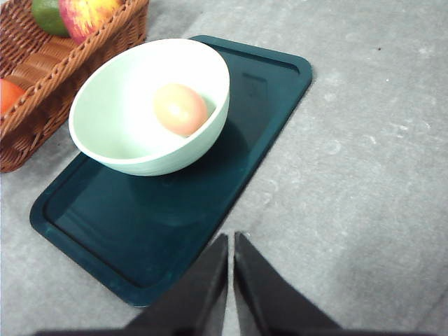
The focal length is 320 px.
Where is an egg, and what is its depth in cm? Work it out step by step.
Location: (181, 109)
Edge pixels: (162, 125), (195, 92)
Apparent size = sqrt((195 - 162)^2 + (125 - 92)^2) = 47 px
Physical size ≈ 4.0 cm
Depth = focal length * physical size / apparent size = 320 * 4.0 / 47 = 27.2 cm
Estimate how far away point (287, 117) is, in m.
0.288
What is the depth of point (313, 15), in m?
0.361
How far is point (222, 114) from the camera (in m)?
0.241
